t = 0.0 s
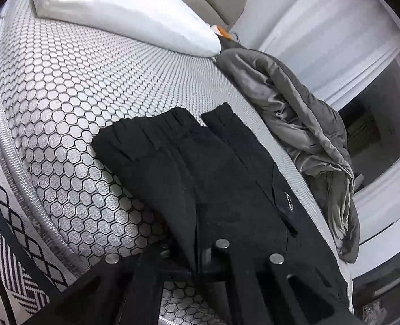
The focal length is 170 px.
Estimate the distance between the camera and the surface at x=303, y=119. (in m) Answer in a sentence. The camera depth at the surface at x=303, y=119 is 0.559 metres.
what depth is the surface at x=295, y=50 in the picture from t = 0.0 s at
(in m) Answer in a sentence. The camera sees the surface at x=295, y=50 in the picture from t = 0.0 s at a depth of 1.391 metres.
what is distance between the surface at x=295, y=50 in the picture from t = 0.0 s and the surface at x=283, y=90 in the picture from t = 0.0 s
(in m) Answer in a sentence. distance from the surface at x=295, y=50 in the picture from t = 0.0 s to the surface at x=283, y=90 in the picture from t = 0.0 s is roughly 1.469 metres
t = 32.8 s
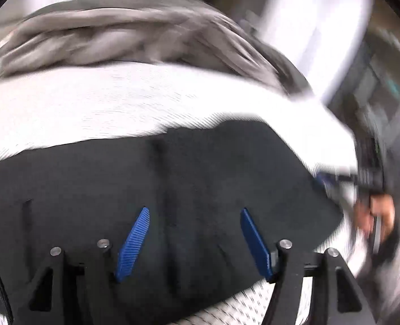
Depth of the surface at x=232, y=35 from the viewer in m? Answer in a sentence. The surface at x=232, y=35 lies at roughly 0.462 metres from the camera.
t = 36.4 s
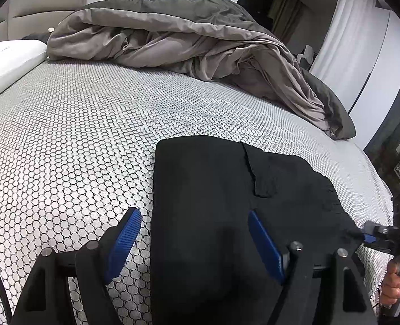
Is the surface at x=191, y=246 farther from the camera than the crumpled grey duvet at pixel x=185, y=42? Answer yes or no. No
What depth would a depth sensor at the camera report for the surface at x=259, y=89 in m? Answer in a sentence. The depth of the surface at x=259, y=89 is 0.572 metres.
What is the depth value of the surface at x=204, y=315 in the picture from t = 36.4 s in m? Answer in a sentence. Measured from the camera, the surface at x=204, y=315 in the picture from t = 36.4 s is 0.094 metres away.
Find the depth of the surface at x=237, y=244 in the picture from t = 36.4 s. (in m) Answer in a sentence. The depth of the surface at x=237, y=244 in the picture from t = 36.4 s is 0.143 metres.
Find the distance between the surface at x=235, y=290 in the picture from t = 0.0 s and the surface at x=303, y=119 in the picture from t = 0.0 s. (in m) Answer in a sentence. The segment joining the surface at x=235, y=290 in the picture from t = 0.0 s and the surface at x=303, y=119 in the picture from t = 0.0 s has a length of 0.664 metres.
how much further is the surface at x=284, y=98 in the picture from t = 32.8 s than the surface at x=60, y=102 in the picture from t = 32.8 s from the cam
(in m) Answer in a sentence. The difference in camera distance, the surface at x=284, y=98 in the picture from t = 32.8 s minus the surface at x=60, y=102 in the picture from t = 32.8 s, is 0.450 metres.
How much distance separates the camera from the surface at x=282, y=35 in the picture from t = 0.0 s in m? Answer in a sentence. From where the picture was taken, the surface at x=282, y=35 in the picture from t = 0.0 s is about 1.340 metres away.
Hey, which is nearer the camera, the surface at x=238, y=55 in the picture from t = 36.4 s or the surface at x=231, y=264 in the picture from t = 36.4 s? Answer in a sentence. Of the surface at x=238, y=55 in the picture from t = 36.4 s and the surface at x=231, y=264 in the picture from t = 36.4 s, the shallower in depth is the surface at x=231, y=264 in the picture from t = 36.4 s.
